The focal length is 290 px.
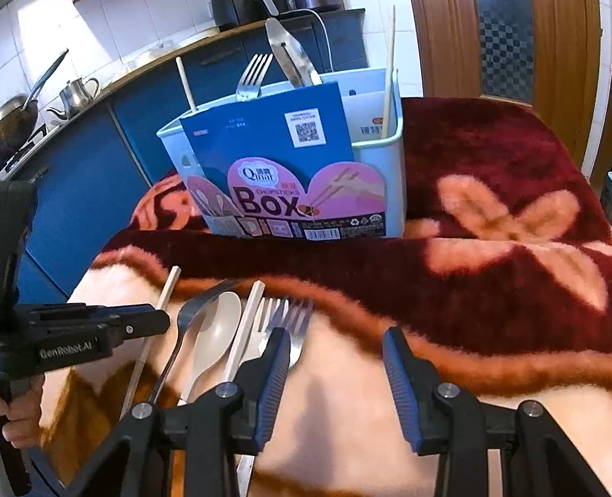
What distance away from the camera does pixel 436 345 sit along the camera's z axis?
0.141 metres

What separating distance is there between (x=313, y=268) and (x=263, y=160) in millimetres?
82

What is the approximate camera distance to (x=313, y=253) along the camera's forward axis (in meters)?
0.217

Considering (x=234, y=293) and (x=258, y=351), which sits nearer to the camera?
(x=258, y=351)

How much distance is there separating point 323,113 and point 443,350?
14.7cm

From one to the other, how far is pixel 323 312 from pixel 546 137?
33.8 cm

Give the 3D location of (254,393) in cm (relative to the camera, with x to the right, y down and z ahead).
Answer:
(-1.6, 4.2, 7.9)

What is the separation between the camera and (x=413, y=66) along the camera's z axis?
1.182m

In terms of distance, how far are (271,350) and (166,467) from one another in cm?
5.7

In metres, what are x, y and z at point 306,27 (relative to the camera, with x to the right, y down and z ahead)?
(-0.023, -0.879, 0.923)

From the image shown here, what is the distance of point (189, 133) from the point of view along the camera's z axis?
0.192 meters

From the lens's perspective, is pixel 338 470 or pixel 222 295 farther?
pixel 222 295

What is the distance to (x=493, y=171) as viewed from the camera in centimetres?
23.0

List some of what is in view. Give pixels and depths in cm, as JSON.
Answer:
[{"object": "fork", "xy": [298, 319], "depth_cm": 17.7}]

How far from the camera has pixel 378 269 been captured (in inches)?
7.50

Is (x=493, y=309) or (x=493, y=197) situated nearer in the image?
(x=493, y=309)

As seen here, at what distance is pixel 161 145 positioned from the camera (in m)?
0.702

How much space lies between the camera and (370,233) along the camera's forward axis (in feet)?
0.702
